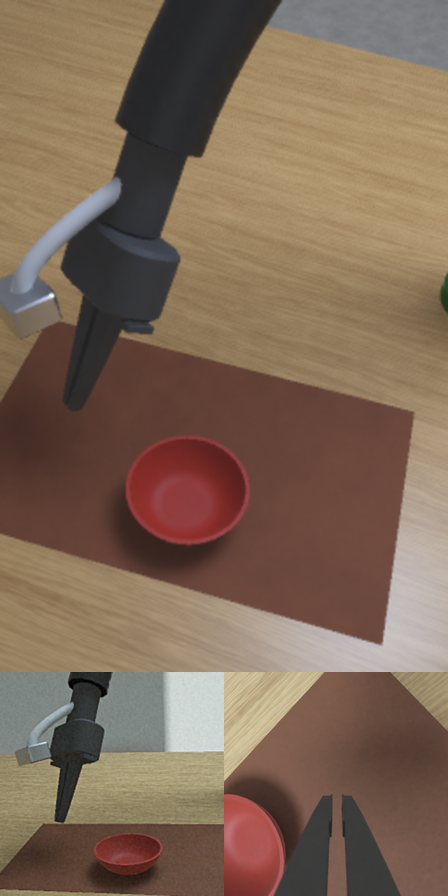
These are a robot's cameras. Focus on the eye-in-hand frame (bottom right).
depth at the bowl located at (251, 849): 16.7 centimetres
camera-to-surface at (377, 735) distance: 13.7 centimetres
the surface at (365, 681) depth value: 13.7 centimetres
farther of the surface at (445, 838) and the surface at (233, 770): The surface at (233, 770)
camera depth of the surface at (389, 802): 13.8 centimetres
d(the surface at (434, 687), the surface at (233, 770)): 18.3 centimetres
